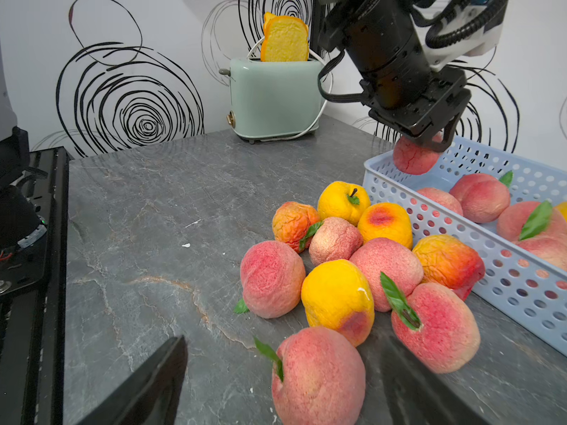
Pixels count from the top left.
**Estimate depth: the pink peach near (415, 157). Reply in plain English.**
The pink peach near (415, 157) appears at a camera distance of 32.5 centimeters.

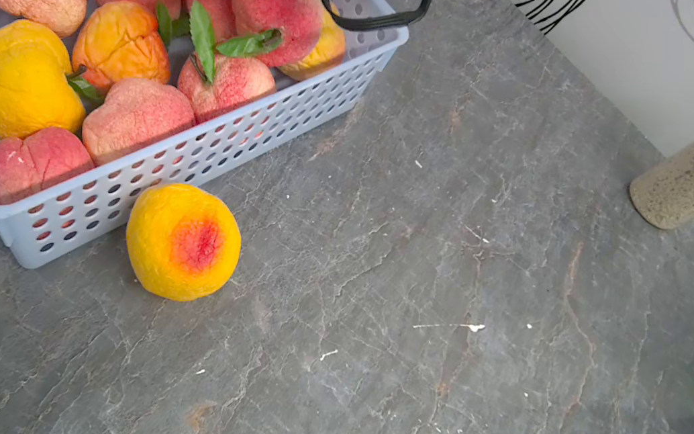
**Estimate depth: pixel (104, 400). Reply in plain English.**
Pixel (104, 400) appears at a camera distance of 24.0 centimeters.

